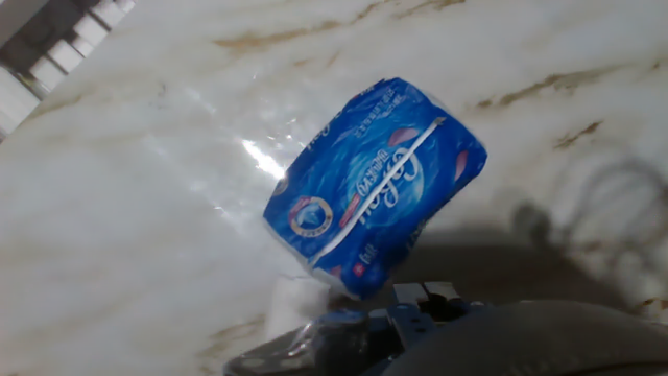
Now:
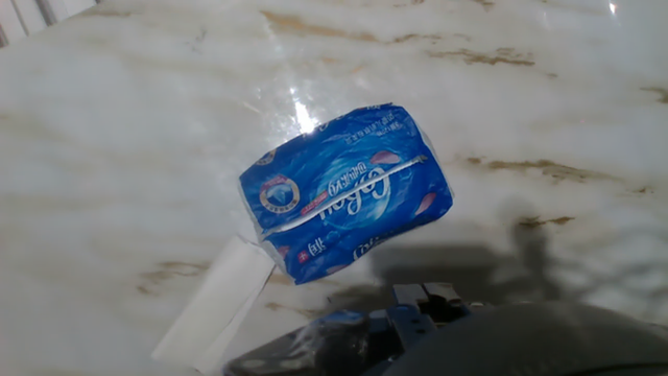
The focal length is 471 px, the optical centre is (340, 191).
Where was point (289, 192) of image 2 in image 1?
[319, 210]
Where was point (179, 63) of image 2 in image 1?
[150, 126]
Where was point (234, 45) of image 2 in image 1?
[199, 86]
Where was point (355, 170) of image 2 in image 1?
[377, 160]
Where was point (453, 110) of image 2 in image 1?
[443, 62]
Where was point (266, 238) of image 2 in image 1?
[315, 266]
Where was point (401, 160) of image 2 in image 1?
[419, 131]
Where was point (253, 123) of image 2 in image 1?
[250, 157]
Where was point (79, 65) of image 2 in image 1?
[48, 170]
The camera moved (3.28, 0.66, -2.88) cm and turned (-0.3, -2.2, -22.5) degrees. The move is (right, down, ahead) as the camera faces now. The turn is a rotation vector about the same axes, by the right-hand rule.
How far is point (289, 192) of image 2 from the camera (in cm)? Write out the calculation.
Same point in image 1: (319, 210)
Lens distortion: small
Corrected for the turn = (319, 210) rotated by (0.3, 2.2, 22.5) degrees = (331, 202)
Shift in x = 331 - 289 = 42 px
Pixels from centre = 331 - 340 = -9 px
Depth = (focal length * move right - pixels from centre * move ahead) / shift = (471 * 3.28 - (-9) * (-2.88)) / 42 = (1544.88 - 25.92) / 42 = 1518.96 / 42 = 36.2 cm
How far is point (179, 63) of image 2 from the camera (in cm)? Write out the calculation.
Same point in image 1: (150, 126)
Lens distortion: small
Corrected for the turn = (150, 126) rotated by (0.3, 2.2, 22.5) degrees = (209, 61)
Shift in x = 209 - 179 = 30 px
Pixels from centre = 209 - 340 = -131 px
Depth = (focal length * move right - pixels from centre * move ahead) / shift = (471 * 3.28 - (-131) * (-2.88)) / 30 = (1544.88 - 377.28) / 30 = 1167.6 / 30 = 38.9 cm
